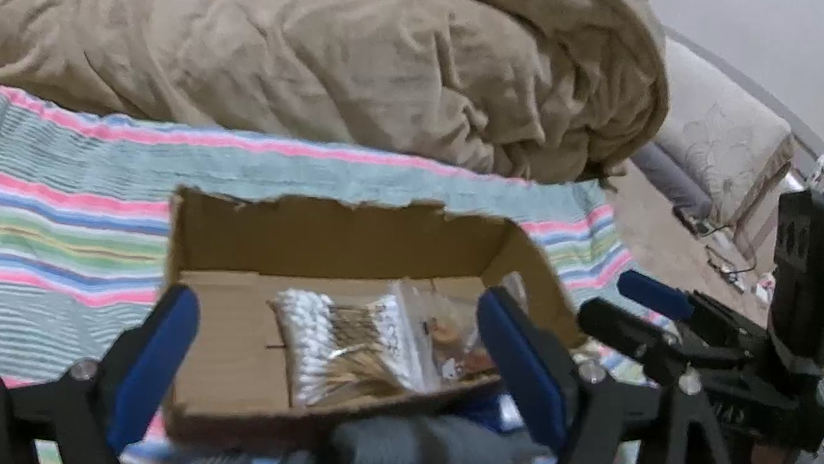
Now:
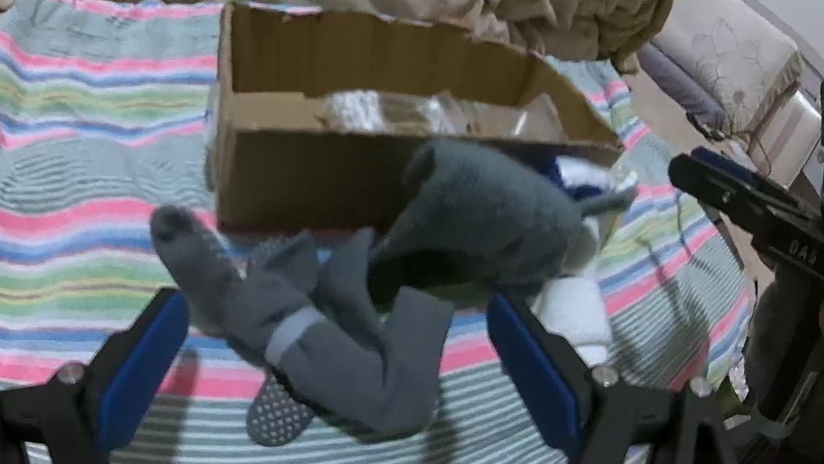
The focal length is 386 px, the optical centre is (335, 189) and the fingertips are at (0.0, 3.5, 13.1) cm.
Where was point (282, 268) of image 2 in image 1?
out of view
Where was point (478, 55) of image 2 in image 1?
[450, 231]
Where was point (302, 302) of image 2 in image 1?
out of view
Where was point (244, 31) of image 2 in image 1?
[195, 216]
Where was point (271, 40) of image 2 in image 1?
[224, 226]
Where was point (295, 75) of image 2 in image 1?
[249, 253]
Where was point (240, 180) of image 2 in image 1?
[185, 407]
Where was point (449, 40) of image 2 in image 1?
[419, 220]
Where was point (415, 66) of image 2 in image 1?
[379, 243]
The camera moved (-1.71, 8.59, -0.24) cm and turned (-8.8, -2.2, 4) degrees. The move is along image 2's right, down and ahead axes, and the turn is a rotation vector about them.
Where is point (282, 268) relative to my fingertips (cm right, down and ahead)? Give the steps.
Same point in image 1: out of view, so can't triangulate
Depth by eye: about 13.9 cm
Right of the camera = (x - centre x) * depth / focal length = (282 - 335) * 13.9 / 386 = -1.9 cm
Down from the camera = (y - centre y) * depth / focal length = (268 - 189) * 13.9 / 386 = 2.8 cm
Offset = (right, down, depth) - fingertips = (-1.9, 2.8, 13.9) - (0.0, 3.5, 13.1) = (-1.9, -0.7, 0.8) cm
Would the fingertips close on that exact spot? maybe
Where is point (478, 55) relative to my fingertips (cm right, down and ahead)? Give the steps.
Same point in image 1: (450, 231)
Lens distortion: too large to triangulate
Depth by eye: about 27.4 cm
Right of the camera: about 11.2 cm
Down from the camera: about -10.5 cm
Offset = (right, down, depth) - fingertips = (11.2, -10.5, 27.4) - (0.0, 3.5, 13.1) = (11.2, -14.0, 14.3) cm
Would the fingertips close on that exact spot? no
